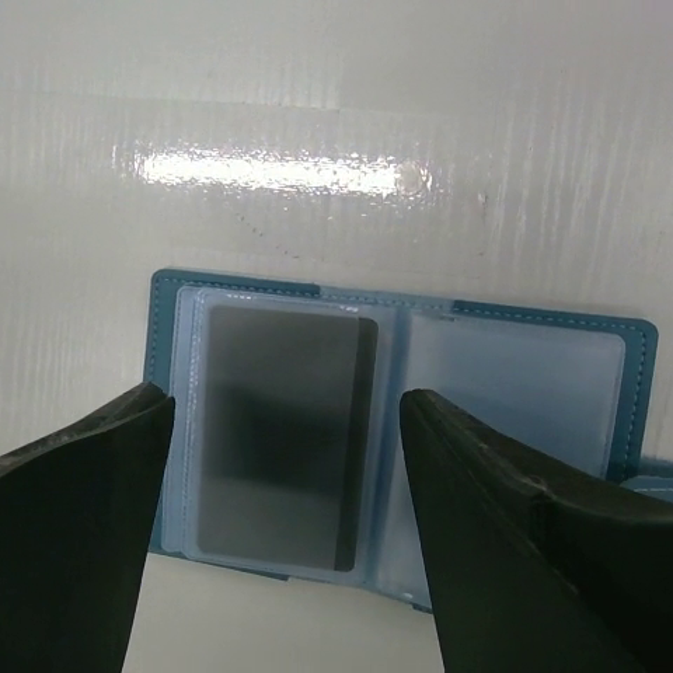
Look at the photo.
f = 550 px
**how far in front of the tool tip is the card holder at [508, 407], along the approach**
0.012 metres.

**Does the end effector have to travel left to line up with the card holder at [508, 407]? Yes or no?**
No.

